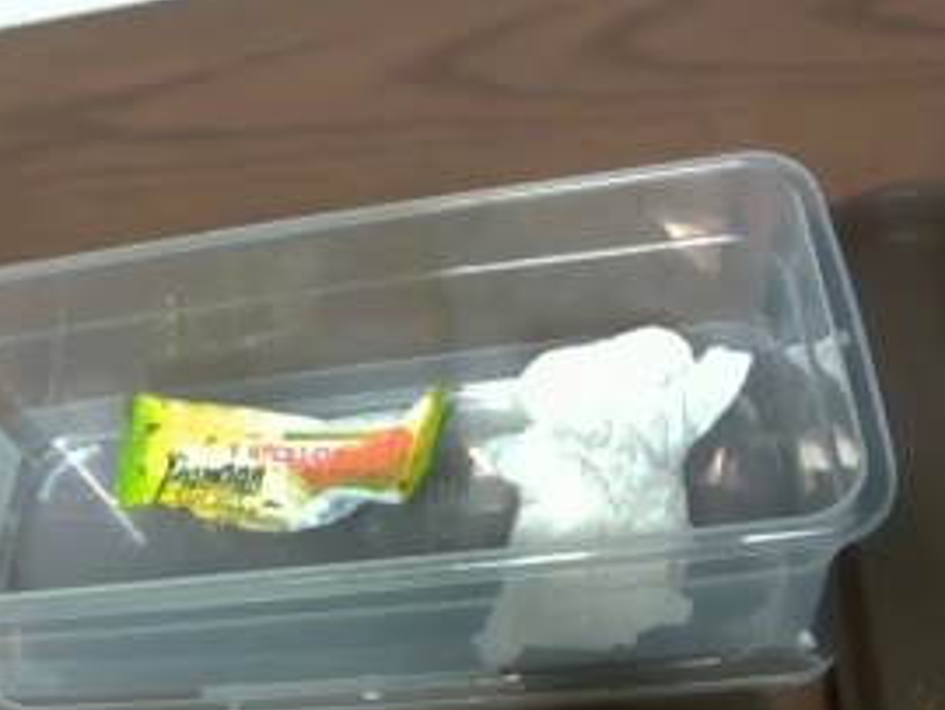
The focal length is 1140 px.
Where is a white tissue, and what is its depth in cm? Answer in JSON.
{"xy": [617, 396], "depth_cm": 39.4}
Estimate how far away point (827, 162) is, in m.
0.474
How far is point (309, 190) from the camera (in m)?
0.540
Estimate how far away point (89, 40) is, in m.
0.658
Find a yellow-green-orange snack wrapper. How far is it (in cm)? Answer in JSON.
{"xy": [267, 470], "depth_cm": 42.3}
